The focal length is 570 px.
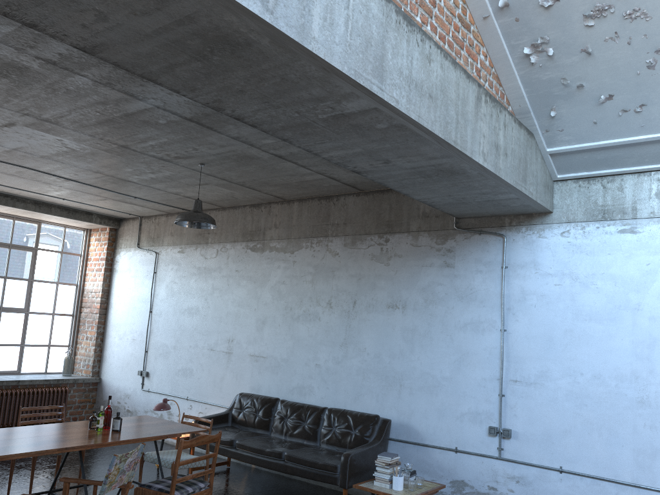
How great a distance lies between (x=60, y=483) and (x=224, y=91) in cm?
562

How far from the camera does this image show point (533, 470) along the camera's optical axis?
5.88 meters

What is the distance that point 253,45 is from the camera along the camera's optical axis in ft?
9.54

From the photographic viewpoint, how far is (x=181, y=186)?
26.8 feet

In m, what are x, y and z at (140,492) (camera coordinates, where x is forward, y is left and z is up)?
(5.10, 1.69, -2.18)

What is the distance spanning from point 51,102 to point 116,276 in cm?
631

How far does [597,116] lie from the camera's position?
17.5 ft

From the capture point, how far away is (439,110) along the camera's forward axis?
4063 millimetres

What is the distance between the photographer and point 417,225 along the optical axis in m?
7.15

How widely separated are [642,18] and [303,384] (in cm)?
575

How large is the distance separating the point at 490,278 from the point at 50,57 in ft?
15.8

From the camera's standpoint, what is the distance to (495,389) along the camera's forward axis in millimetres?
6249

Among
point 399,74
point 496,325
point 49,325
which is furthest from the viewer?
point 49,325

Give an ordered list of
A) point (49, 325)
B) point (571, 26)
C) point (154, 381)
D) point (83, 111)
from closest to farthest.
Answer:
point (571, 26)
point (83, 111)
point (154, 381)
point (49, 325)

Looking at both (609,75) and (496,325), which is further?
(496,325)

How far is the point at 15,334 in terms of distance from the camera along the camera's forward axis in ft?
34.2

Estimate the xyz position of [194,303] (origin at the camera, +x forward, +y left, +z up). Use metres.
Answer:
(9.50, 2.24, -0.94)

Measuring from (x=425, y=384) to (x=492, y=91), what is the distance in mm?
3440

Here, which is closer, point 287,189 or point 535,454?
point 535,454

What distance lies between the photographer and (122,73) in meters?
4.48

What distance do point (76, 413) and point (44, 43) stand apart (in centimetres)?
827

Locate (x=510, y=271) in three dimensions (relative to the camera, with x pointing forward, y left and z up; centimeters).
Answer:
(634, -201, -27)

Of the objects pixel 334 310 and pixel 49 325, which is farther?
pixel 49 325
